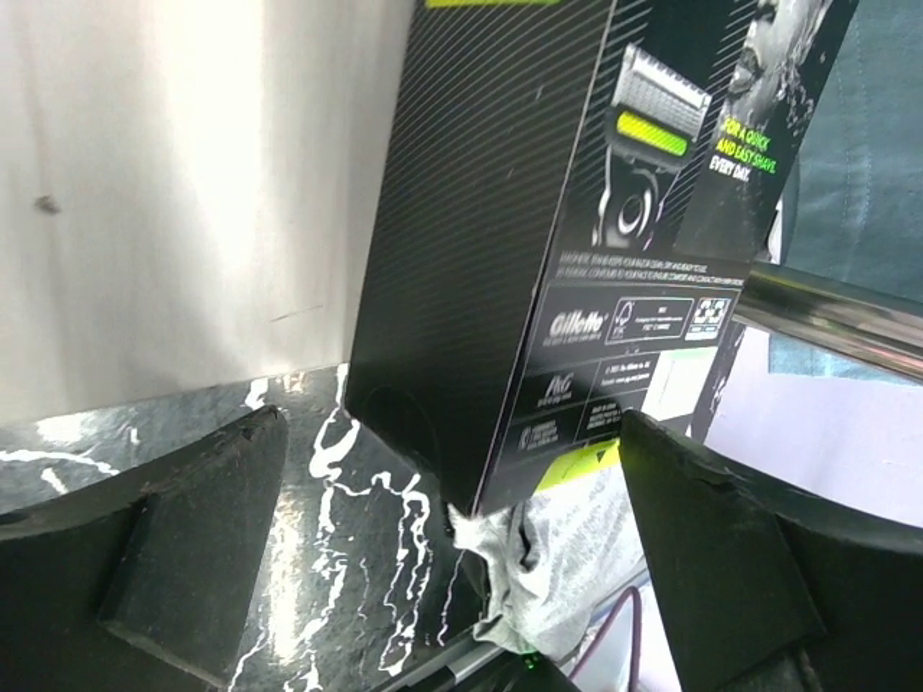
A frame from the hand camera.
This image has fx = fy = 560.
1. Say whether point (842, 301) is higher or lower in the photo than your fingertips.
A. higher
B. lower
A
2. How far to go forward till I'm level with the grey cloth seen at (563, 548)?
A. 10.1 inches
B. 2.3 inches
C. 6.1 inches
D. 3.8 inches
B
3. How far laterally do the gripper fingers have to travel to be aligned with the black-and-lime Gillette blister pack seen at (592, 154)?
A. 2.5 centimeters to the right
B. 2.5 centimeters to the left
A
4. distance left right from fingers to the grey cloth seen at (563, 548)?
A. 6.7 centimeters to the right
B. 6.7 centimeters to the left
A
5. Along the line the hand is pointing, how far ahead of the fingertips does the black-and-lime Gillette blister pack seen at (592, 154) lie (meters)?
0.010 meters
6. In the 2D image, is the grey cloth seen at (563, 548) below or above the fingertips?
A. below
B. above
A
